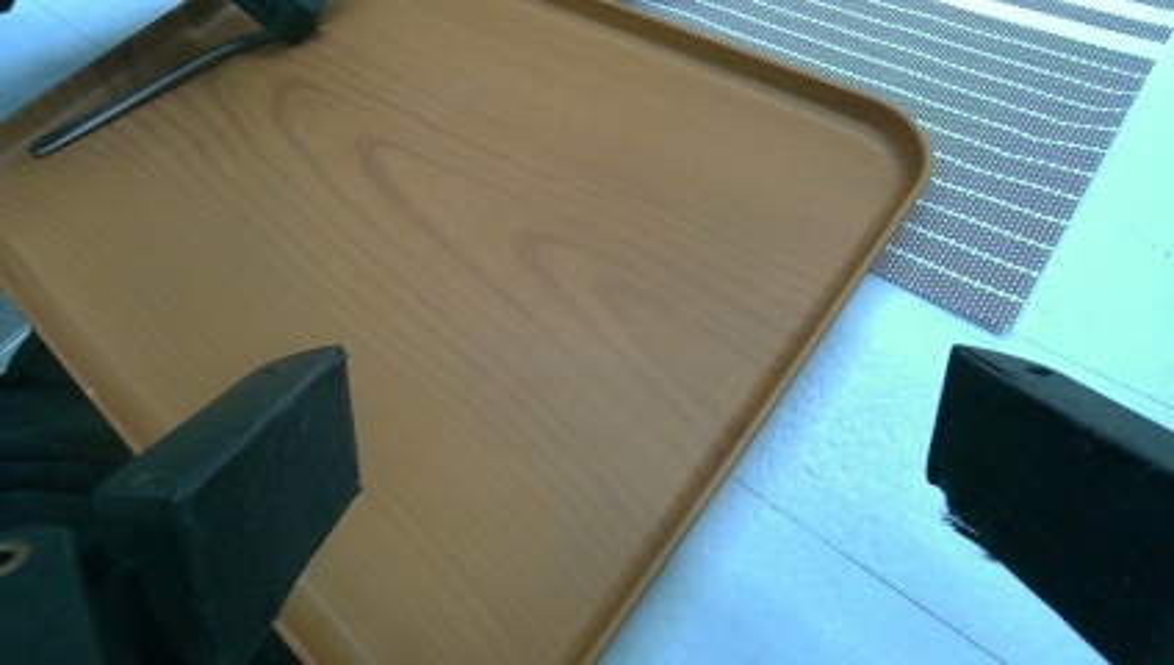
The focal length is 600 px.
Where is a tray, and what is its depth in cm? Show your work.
Location: (483, 278)
Edge pixels: (40, 331), (820, 331)
Size in the image = 820 − 40 = 780 px
True size ≈ 29.0 cm
Depth = focal length × true size / size in the image = 600 × 29.0 / 780 = 22.3 cm
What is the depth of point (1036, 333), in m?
0.192
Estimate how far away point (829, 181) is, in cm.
22.5
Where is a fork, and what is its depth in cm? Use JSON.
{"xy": [134, 103], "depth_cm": 30.4}
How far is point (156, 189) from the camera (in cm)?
27.2
